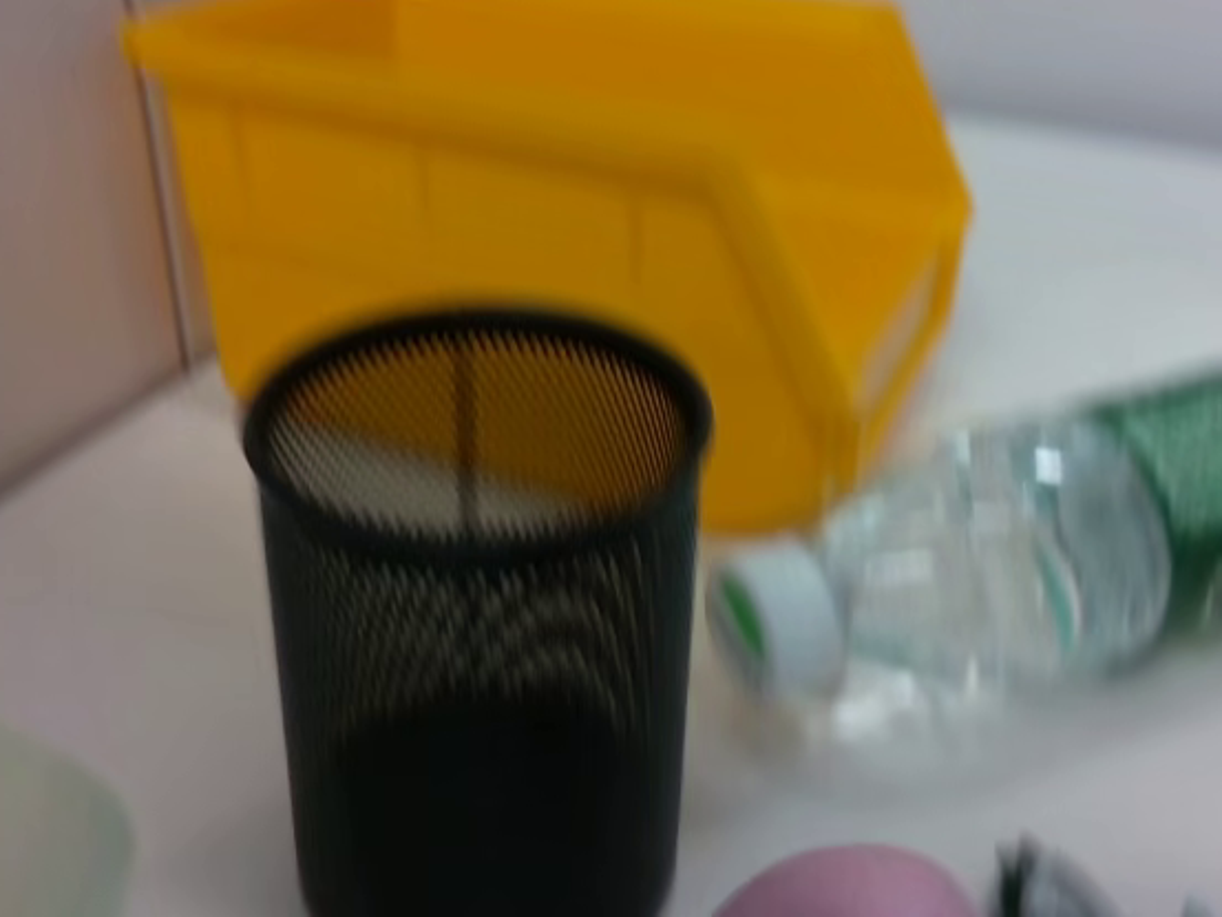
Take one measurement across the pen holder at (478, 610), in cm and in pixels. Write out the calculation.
True span ≈ 7.2 cm
Opposite edges: (272, 613), (690, 613)
Apparent span = 690 - 272 = 418 px
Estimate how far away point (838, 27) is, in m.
0.414
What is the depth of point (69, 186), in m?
0.394
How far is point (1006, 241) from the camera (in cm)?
56.2
